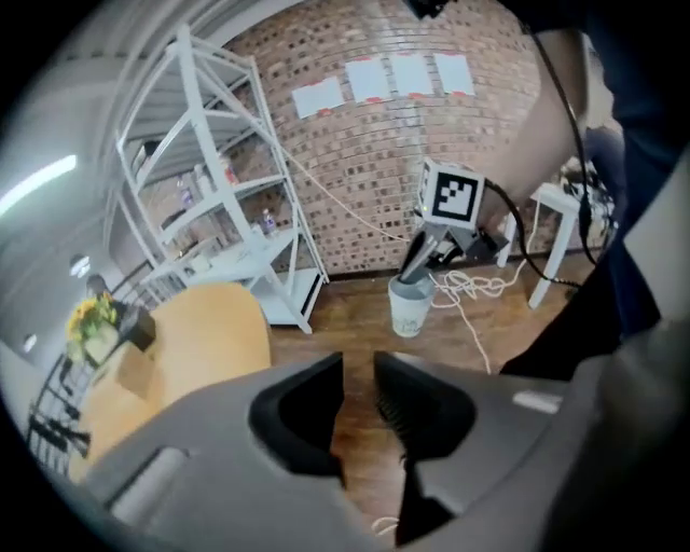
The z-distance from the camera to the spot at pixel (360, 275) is 1.409 m.
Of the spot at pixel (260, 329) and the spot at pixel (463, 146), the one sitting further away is the spot at pixel (463, 146).
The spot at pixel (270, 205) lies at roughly 1.117 m from the camera.
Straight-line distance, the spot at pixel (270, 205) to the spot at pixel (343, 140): 0.706 m.
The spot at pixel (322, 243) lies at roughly 1.279 m from the camera.
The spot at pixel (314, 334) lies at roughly 1.060 m from the camera.
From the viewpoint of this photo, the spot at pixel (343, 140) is 0.819 m away.
